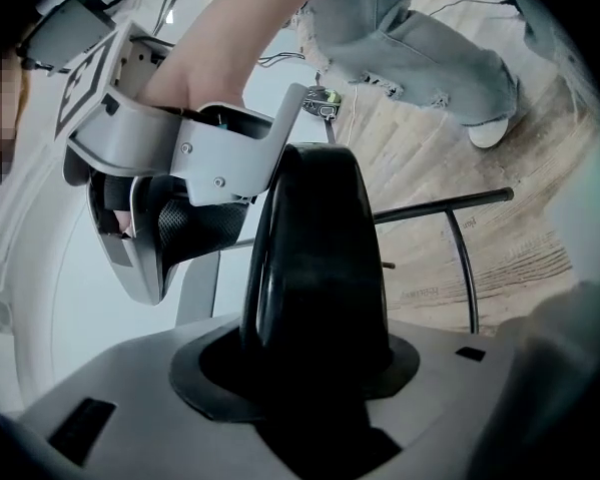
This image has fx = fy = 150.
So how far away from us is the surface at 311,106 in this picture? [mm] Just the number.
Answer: 1513
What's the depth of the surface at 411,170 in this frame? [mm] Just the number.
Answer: 524
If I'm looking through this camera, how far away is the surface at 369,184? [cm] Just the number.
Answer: 83.6
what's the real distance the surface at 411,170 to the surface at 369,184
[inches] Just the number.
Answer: 12.5
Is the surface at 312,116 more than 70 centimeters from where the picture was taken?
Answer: Yes
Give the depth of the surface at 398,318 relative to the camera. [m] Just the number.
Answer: 0.521
